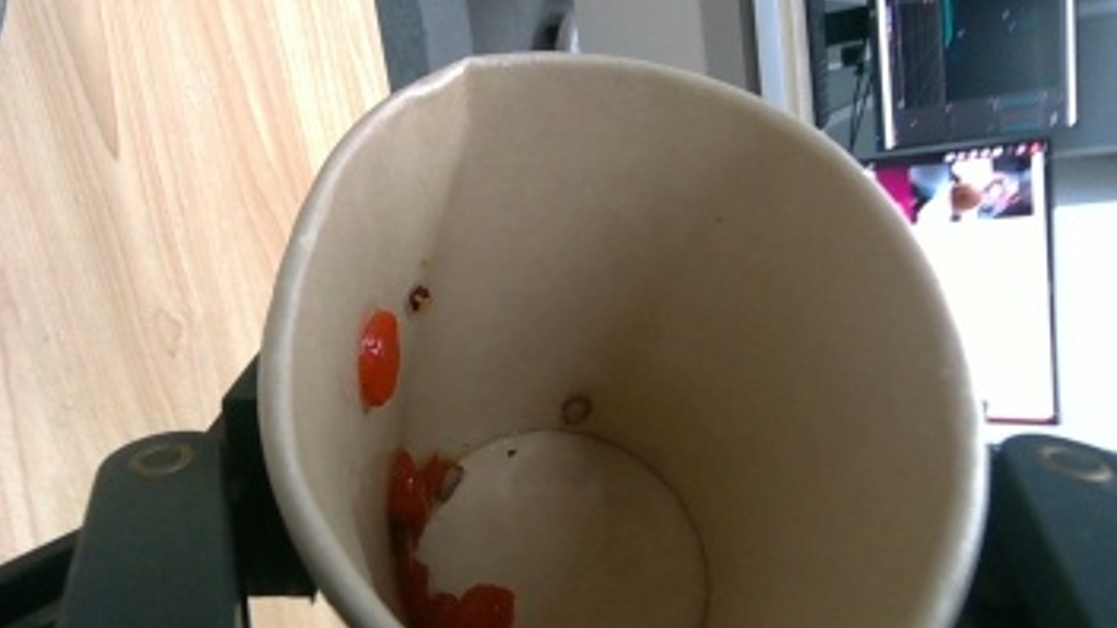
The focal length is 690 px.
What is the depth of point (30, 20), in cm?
24.7
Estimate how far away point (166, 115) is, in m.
0.293
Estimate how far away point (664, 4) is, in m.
1.330
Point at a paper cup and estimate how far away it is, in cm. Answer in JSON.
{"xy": [683, 385], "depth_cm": 12.9}
